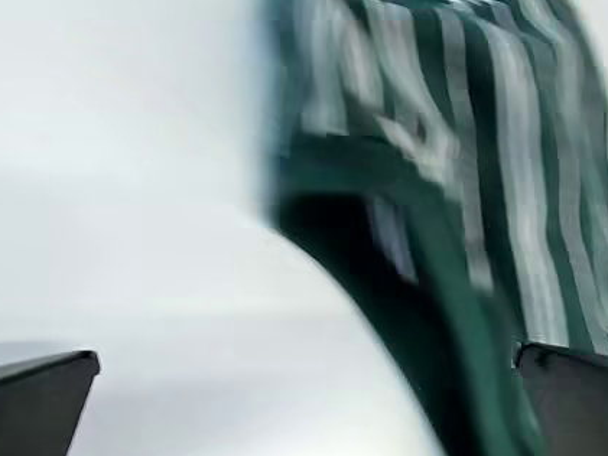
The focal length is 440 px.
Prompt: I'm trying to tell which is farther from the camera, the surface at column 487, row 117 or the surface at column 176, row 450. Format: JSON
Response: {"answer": "surface at column 487, row 117"}

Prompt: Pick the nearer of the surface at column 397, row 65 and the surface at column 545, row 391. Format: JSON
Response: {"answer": "surface at column 545, row 391"}

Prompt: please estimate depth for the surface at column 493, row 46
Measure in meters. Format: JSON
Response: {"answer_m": 0.224}

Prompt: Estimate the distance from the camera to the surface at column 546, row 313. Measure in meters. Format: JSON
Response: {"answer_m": 0.198}

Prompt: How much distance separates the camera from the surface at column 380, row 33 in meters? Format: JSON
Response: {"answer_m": 0.204}

